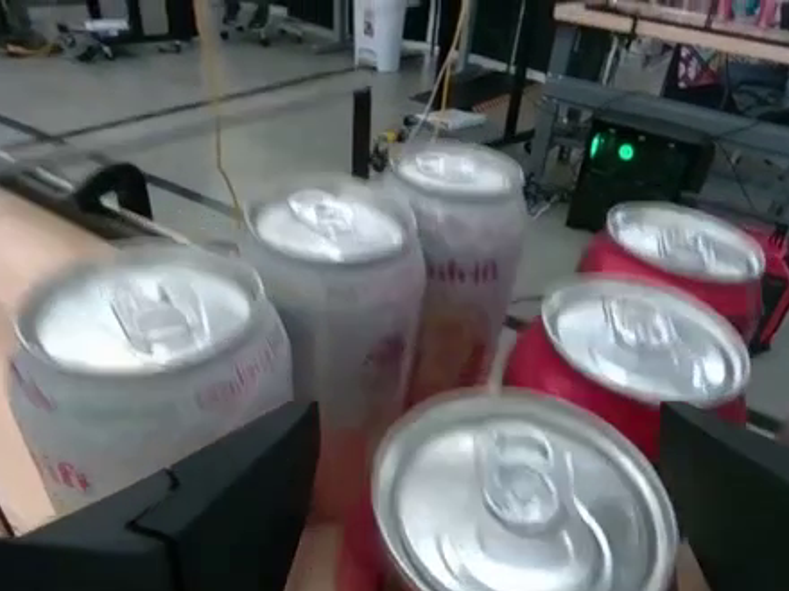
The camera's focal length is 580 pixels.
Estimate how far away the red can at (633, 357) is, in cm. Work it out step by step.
Actual span ≈ 5.7 cm
Endpoints: (542, 310), (747, 417)
Apparent span = √((747 − 542)² + (417 − 310)²) = 231 px
Distance = focal length × actual span ÷ apparent span = 580 × 5.7 ÷ 231 = 14.3 cm
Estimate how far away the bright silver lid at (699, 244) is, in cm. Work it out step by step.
Actual span ≈ 5.2 cm
Endpoints: (608, 220), (762, 262)
Apparent span = √((762 − 608)² + (262 − 220)²) = 160 px
Distance = focal length × actual span ÷ apparent span = 580 × 5.2 ÷ 160 = 18.9 cm
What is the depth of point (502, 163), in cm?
24.3
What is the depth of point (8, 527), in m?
0.266
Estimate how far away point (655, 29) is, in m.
2.303
